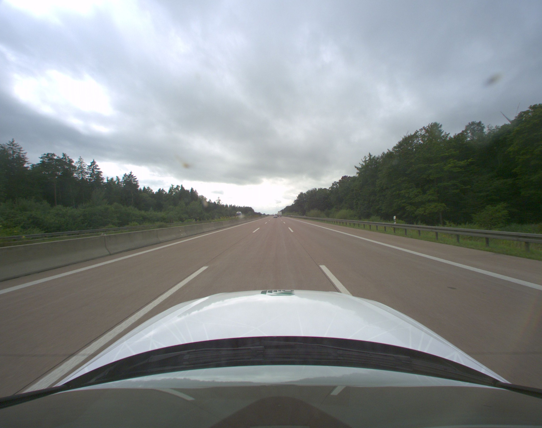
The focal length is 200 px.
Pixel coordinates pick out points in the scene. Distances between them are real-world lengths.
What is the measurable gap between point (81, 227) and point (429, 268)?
6270 cm

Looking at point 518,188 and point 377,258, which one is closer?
point 377,258

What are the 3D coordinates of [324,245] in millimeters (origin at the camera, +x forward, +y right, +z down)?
(9744, 2378, 1546)

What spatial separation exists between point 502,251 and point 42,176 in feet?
342

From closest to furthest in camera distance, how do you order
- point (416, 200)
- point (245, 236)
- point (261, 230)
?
point (245, 236), point (261, 230), point (416, 200)

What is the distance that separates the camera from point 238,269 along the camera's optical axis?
19.0ft

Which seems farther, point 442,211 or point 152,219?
point 152,219

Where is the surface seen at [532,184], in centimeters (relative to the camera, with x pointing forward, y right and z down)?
(3435, 4371, -482)

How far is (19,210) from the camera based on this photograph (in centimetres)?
4091

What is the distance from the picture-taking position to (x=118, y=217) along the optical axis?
57080mm

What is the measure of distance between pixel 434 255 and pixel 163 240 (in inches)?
518

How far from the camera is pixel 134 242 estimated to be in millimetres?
9714

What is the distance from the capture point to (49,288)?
4.40 m

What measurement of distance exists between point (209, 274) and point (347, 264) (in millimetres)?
3919

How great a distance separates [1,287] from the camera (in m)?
4.49

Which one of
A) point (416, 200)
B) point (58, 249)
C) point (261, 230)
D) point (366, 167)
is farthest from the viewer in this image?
point (366, 167)

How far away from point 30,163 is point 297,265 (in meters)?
97.1

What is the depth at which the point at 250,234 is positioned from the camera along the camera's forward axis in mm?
15820

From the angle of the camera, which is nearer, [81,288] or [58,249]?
[81,288]

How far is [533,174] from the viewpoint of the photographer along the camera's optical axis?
113ft

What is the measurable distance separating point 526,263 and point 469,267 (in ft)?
6.26

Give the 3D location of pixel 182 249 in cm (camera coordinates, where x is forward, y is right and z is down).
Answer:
(912, -414, 165)

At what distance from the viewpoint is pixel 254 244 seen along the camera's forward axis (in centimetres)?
1033
